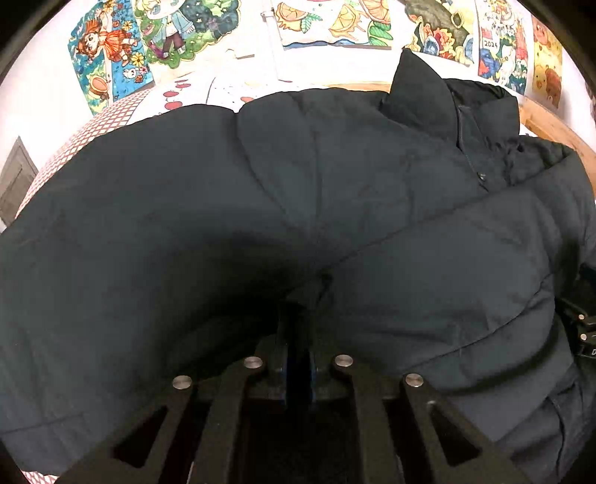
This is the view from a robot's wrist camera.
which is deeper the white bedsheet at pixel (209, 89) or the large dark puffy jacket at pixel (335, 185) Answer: Of the white bedsheet at pixel (209, 89) and the large dark puffy jacket at pixel (335, 185), the camera is farther from the white bedsheet.
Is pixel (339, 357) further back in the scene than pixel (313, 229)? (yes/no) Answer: No
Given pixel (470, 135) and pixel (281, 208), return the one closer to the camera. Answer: Depth-wise, of pixel (470, 135) and pixel (281, 208), the nearer is pixel (281, 208).
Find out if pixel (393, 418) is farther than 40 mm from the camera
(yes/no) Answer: Yes
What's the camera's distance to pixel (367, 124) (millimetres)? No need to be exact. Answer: The depth of pixel (367, 124) is 180 mm.
